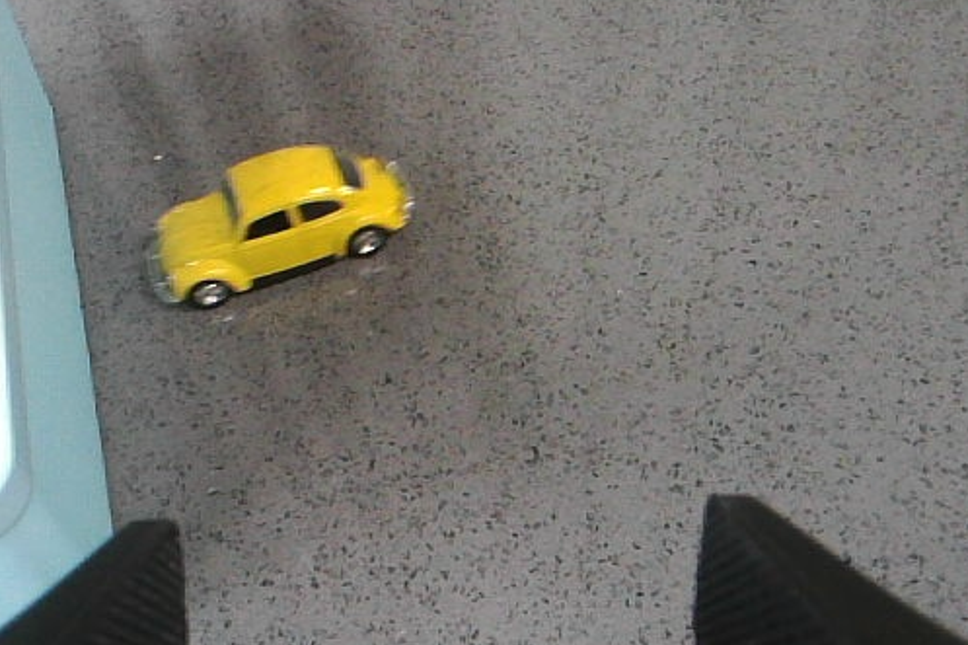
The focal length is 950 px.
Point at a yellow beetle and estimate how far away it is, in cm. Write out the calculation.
Location: (295, 207)
Edge pixels: (254, 159), (291, 270)
Apparent size = √((291 - 254)² + (270 - 159)²) = 117 px
Real size ≈ 4.7 cm
Depth = focal length × real size / apparent size = 950 × 4.7 / 117 = 38.2 cm
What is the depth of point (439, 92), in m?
0.470
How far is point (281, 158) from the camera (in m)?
0.392
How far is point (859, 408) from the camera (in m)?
0.336
